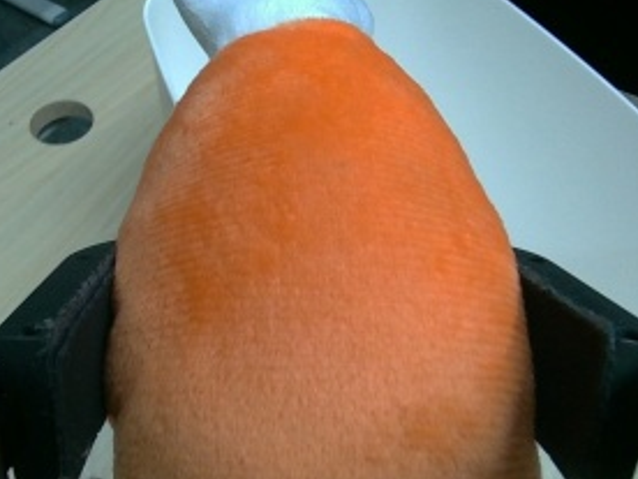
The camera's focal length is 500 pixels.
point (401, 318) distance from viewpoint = 2.6 in
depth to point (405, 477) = 2.4 in
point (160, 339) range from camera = 2.7 in
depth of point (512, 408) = 2.8 in
